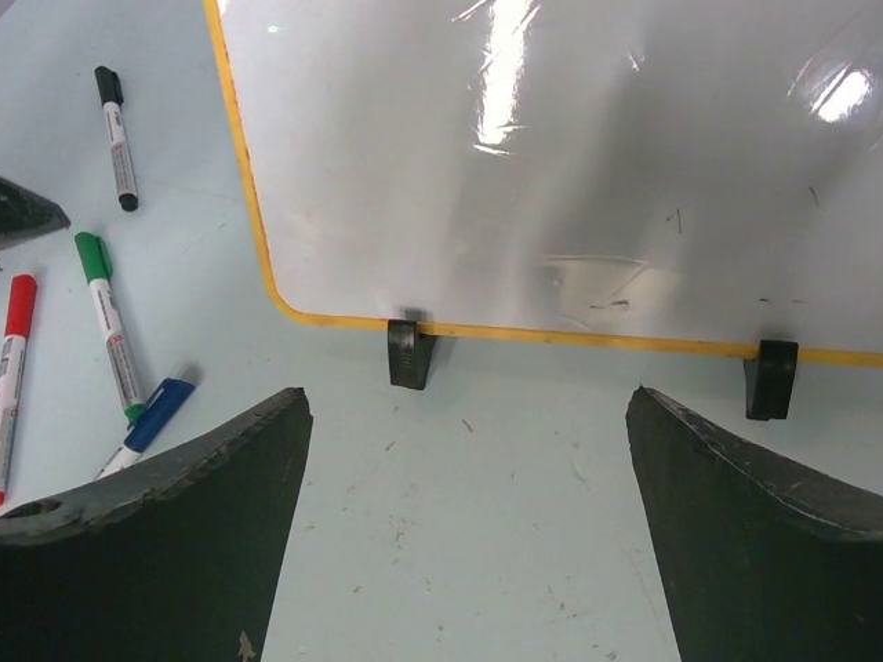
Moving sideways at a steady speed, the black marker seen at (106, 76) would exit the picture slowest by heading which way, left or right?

right

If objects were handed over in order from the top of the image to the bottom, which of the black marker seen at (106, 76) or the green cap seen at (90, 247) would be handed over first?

the black marker

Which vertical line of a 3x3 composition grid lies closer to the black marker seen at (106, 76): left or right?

left

